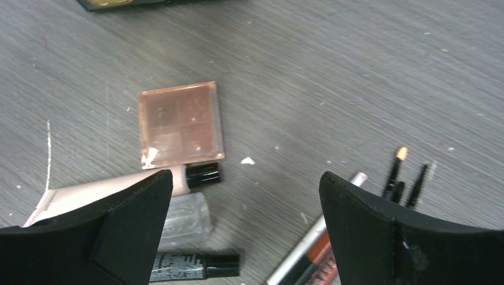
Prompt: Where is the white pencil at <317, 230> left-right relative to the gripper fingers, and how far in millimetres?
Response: right by 57

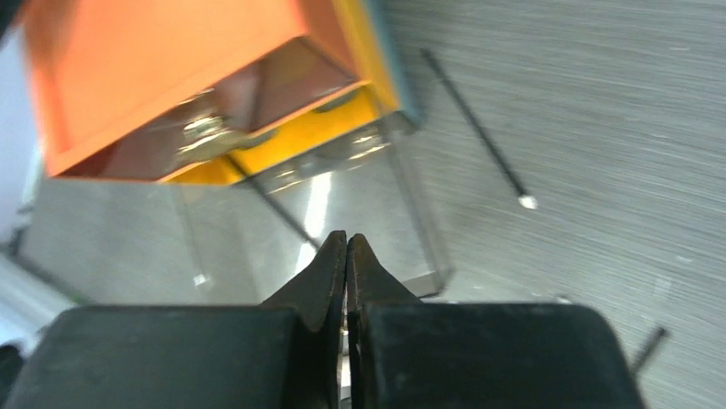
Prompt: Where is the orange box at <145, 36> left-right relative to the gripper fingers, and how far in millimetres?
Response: left by 94

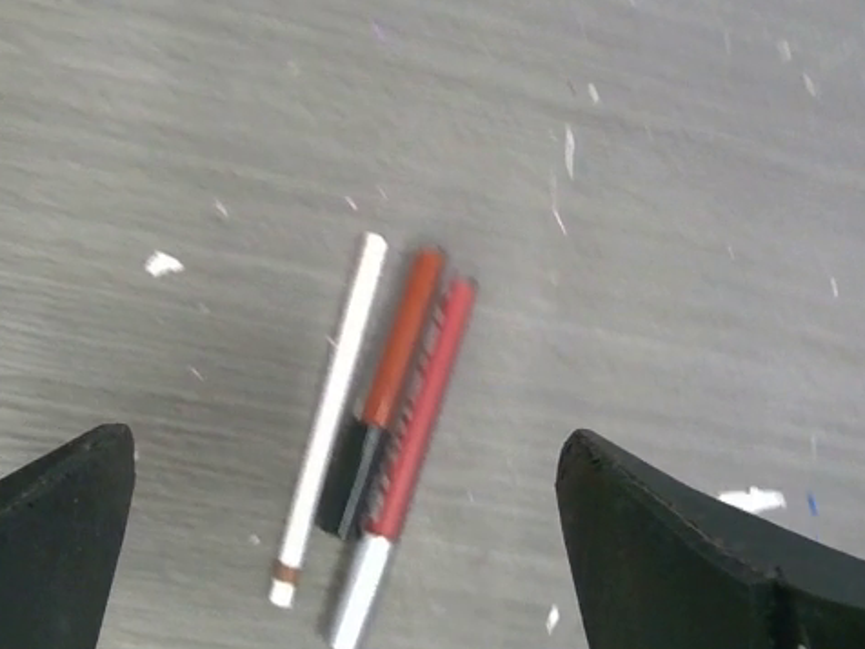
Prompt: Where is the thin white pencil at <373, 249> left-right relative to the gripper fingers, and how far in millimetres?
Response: right by 10

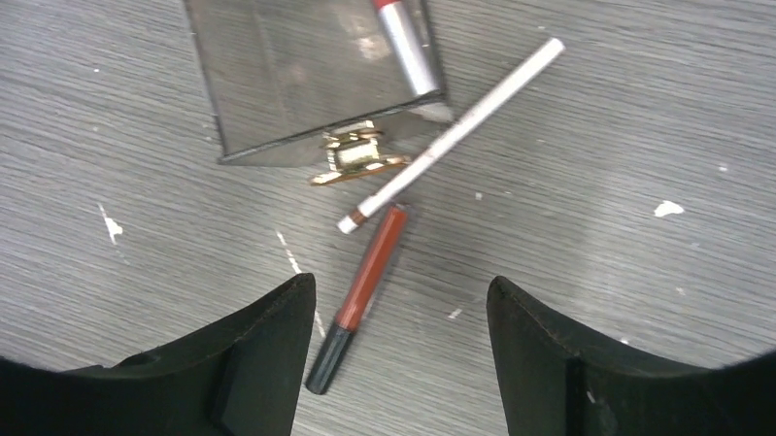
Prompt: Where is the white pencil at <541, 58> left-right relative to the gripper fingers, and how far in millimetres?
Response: right by 62

